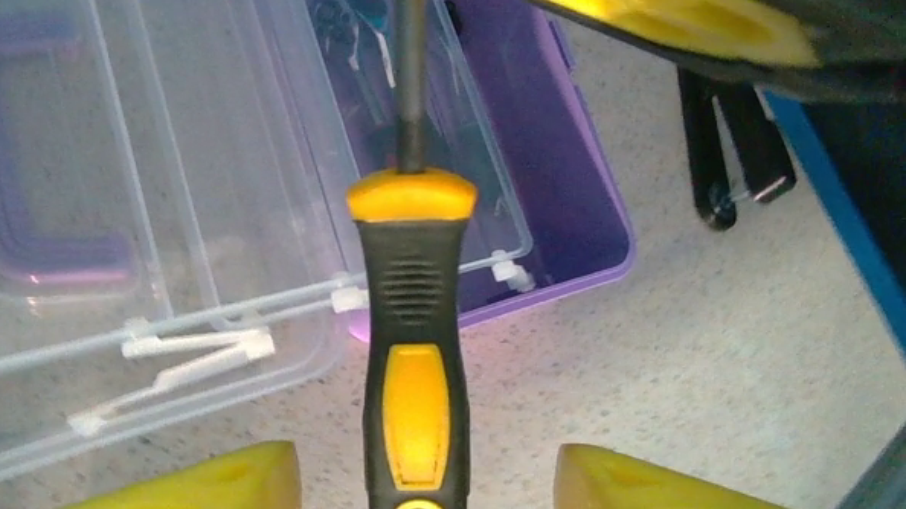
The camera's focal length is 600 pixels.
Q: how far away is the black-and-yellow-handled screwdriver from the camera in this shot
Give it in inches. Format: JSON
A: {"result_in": 3.1}
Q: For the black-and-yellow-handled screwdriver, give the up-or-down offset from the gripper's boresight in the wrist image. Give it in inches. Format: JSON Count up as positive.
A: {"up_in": 1.7}
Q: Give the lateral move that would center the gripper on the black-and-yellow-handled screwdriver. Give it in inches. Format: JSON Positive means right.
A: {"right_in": -0.1}
